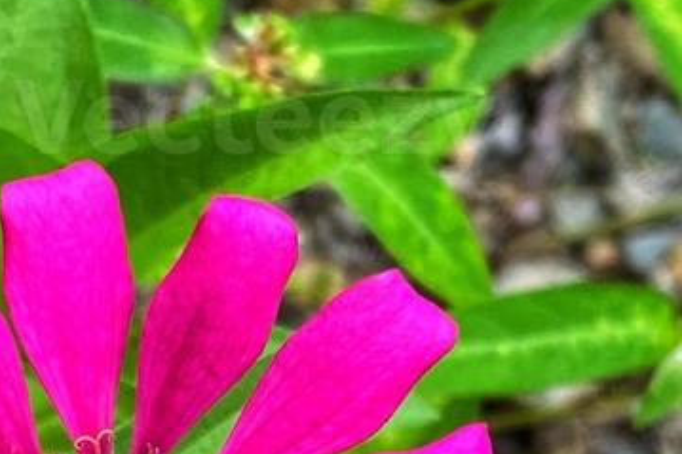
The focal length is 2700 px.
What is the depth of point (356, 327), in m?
0.192
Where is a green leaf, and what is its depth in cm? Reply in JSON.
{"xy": [181, 151], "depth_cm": 19.2}
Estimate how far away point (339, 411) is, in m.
0.196
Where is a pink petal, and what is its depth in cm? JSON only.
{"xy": [71, 289], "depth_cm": 19.0}
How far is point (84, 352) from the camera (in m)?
0.196
